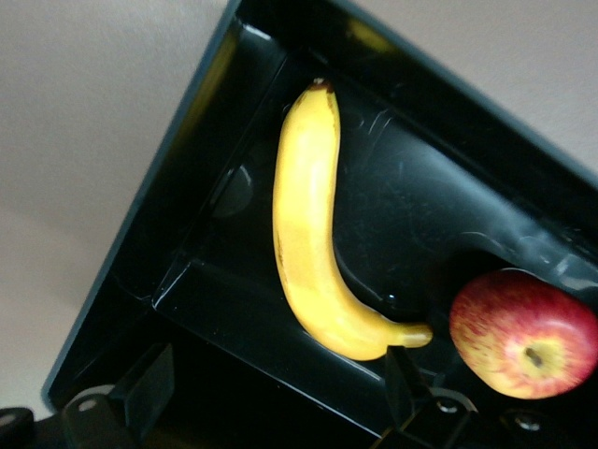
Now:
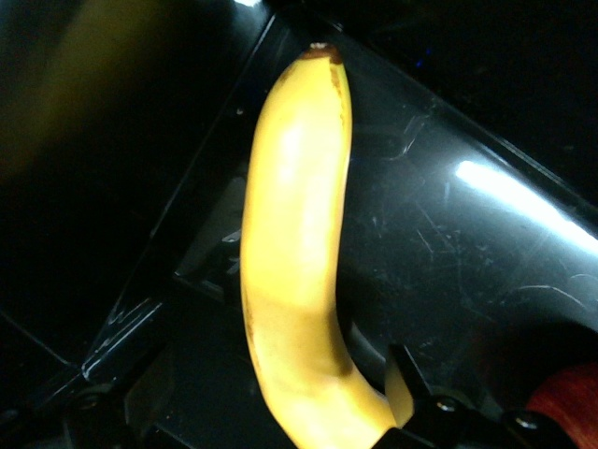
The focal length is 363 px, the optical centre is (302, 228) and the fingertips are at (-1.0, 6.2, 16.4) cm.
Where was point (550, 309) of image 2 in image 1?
[467, 241]
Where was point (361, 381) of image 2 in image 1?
[349, 292]
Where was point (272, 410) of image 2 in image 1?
[294, 308]
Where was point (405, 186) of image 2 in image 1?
[374, 165]
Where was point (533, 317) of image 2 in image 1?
[457, 248]
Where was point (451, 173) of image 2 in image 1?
[404, 156]
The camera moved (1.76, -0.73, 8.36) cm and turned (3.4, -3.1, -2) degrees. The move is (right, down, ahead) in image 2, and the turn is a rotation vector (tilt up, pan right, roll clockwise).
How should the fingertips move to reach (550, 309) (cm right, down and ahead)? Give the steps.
Match in image 1: (467, 241)
Lens distortion: small
Corrected for the turn = (467, 241) rotated by (-3.4, 3.1, 2) degrees = (491, 270)
Shift in x = 491 - 550 = -59 px
Pixels from centre = 491 - 302 = 189 px
Depth = (focal length · move right - pixels from centre · move ahead) / shift = (363 · 1.76 - 189 · 8.36) / (-59) = (638.88 - 1580.04) / (-59) = -941.16 / (-59) = 16.0 cm
Right of the camera = (x - centre x) · depth / focal length = (550 - 302) · 16.0 / 363 = 10.9 cm
Down from the camera = (y - centre y) · depth / focal length = (309 - 228) · 16.0 / 363 = 3.6 cm
Offset = (right, down, depth) - fingertips = (10.9, 3.6, 16.0) - (-1.0, 6.2, 16.4) = (11.9, -2.6, -0.4) cm
Between the fingers? no
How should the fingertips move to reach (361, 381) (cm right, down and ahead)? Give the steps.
Match in image 1: (349, 292)
Lens distortion: small
Corrected for the turn = (349, 292) rotated by (-3.4, 3.1, 2) degrees = (367, 317)
Shift in y = 317 - 381 = -64 px
Pixels from centre = 317 - 228 = 89 px
Depth = (focal length · move down - pixels from centre · move ahead) / shift = (363 · (-0.73) - 89 · 8.36) / (-64) = (-264.99 - 744.04) / (-64) = -1009.03 / (-64) = 15.8 cm
Right of the camera = (x - centre x) · depth / focal length = (361 - 302) · 15.8 / 363 = 2.6 cm
Down from the camera = (y - centre y) · depth / focal length = (381 - 228) · 15.8 / 363 = 6.7 cm
Offset = (right, down, depth) - fingertips = (2.6, 6.7, 15.8) - (-1.0, 6.2, 16.4) = (3.6, 0.5, -0.6) cm
Between the fingers? maybe
